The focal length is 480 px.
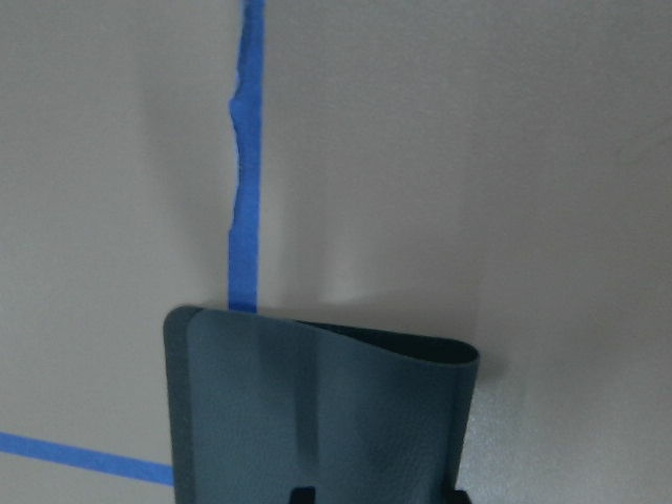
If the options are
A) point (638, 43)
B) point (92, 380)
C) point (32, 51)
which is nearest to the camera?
point (638, 43)

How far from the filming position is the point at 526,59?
128 millimetres

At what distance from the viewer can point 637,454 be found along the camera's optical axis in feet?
0.520

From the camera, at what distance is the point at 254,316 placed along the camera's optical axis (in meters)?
0.161

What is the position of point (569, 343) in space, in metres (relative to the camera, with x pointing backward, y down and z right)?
(-0.151, 0.029, 0.073)

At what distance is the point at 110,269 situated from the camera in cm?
17.1

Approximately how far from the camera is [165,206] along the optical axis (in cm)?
16.0

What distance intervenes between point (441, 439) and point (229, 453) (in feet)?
0.255

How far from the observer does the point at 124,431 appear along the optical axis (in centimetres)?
19.4

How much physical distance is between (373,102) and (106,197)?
94mm

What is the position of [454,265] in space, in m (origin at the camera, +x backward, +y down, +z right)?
(-0.149, 0.005, 0.036)

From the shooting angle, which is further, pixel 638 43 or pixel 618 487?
pixel 618 487

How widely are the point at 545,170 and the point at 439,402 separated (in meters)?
0.074

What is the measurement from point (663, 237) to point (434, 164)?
0.221 ft

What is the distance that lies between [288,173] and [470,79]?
5.9cm

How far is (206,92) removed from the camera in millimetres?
146

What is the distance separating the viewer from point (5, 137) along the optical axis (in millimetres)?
162

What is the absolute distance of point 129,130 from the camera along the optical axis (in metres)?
0.153

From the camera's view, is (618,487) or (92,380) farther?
(92,380)

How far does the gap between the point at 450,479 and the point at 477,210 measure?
0.277ft

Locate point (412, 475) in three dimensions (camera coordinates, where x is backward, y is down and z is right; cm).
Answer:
(-15.0, 7.0, 2.4)

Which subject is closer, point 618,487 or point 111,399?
point 618,487

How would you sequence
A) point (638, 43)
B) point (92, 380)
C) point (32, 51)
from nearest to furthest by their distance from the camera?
point (638, 43) → point (32, 51) → point (92, 380)
